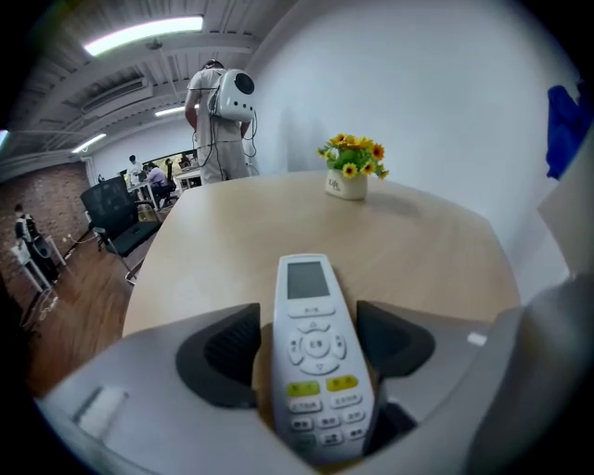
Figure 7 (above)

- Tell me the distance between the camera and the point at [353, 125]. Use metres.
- 0.74 m.
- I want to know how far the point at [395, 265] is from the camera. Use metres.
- 0.14 m.
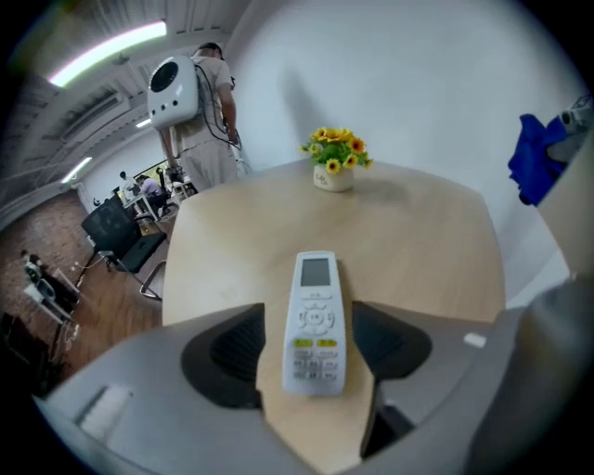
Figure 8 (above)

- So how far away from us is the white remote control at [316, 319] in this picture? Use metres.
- 0.13 m.
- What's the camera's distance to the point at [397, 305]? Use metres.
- 0.13 m.
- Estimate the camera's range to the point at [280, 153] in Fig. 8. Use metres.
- 1.44 m.
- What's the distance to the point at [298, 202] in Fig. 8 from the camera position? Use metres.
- 0.35 m.
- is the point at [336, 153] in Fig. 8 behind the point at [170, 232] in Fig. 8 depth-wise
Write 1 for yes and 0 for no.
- 0
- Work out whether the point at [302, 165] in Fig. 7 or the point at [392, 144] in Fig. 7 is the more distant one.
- The point at [302, 165] in Fig. 7.
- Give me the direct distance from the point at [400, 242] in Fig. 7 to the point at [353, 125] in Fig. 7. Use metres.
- 0.94 m.
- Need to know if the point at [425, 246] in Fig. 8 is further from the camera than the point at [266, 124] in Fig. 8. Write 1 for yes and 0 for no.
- 0
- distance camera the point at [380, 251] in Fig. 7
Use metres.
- 0.16 m.
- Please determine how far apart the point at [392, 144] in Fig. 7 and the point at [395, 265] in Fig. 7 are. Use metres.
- 0.81 m.
